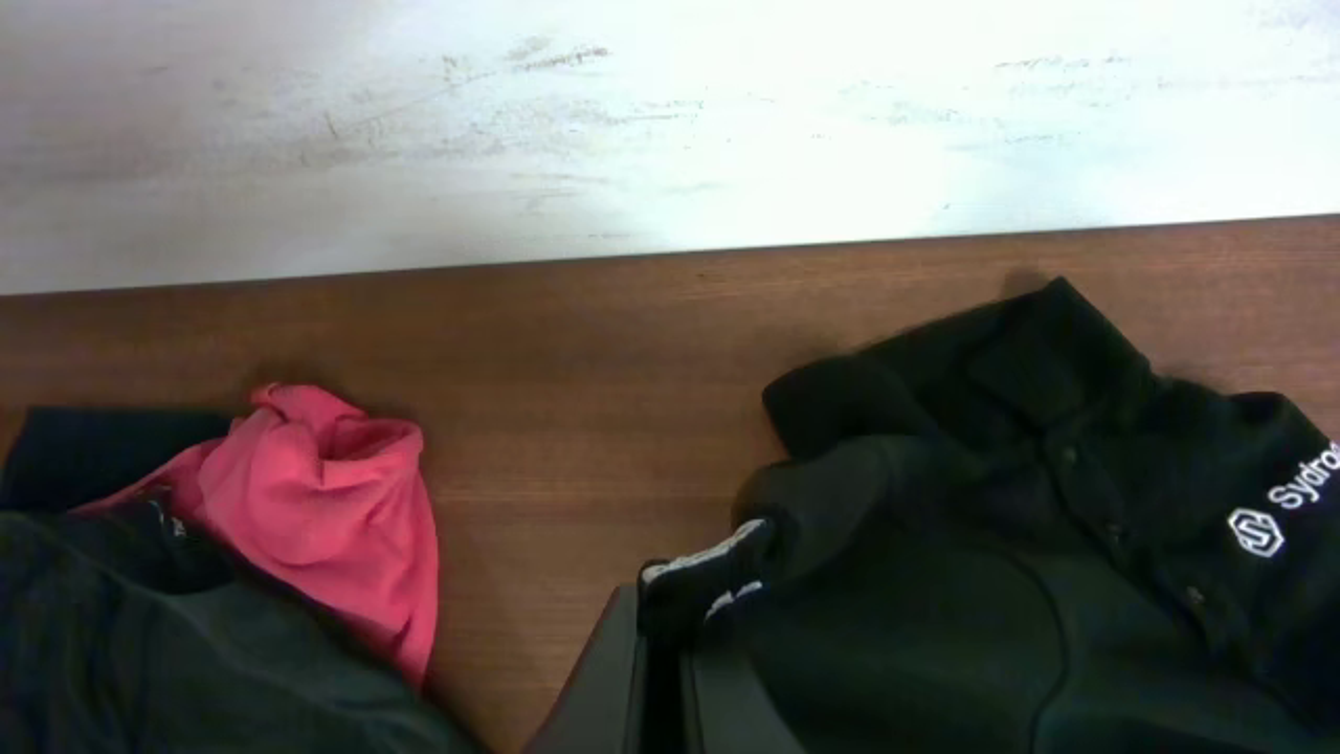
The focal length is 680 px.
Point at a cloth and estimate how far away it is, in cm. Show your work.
Pixel: (304, 491)
Edge pixels: (264, 570), (349, 404)
Size in the image = sqrt((349 - 264)^2 + (570 - 404)^2) = 186 px
True size ≈ 10.0 cm
Depth = focal length * true size / size in the image = 680 * 10.0 / 186 = 36.6 cm
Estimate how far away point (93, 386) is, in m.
0.435
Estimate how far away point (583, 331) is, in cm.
41.4
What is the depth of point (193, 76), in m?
0.265
